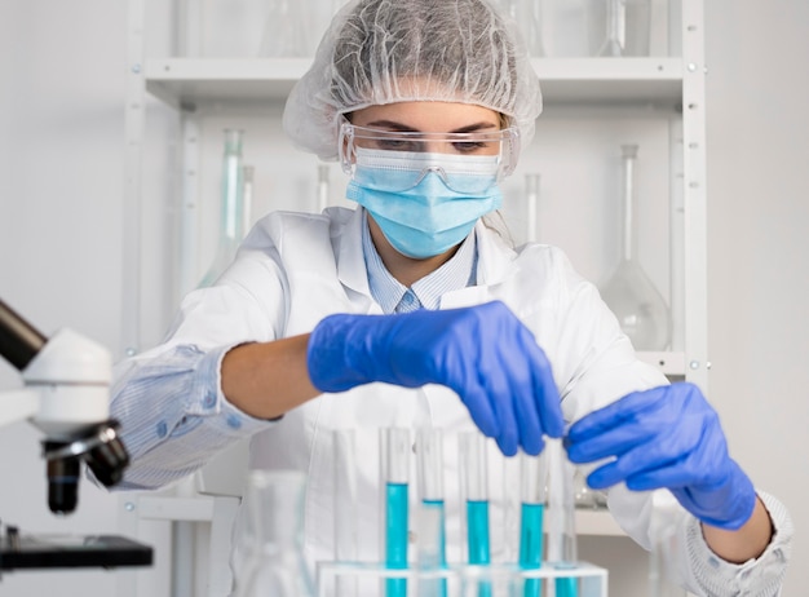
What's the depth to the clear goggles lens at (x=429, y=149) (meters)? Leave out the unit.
1.42
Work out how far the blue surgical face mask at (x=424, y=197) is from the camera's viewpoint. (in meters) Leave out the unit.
1.42
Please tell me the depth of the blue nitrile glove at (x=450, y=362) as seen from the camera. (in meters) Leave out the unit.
1.15
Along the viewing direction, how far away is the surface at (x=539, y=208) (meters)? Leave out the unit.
1.92
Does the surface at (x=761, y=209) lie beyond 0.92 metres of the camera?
yes
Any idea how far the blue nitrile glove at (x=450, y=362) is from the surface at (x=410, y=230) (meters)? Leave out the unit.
0.31
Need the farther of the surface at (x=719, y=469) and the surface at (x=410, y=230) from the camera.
surface at (x=410, y=230)
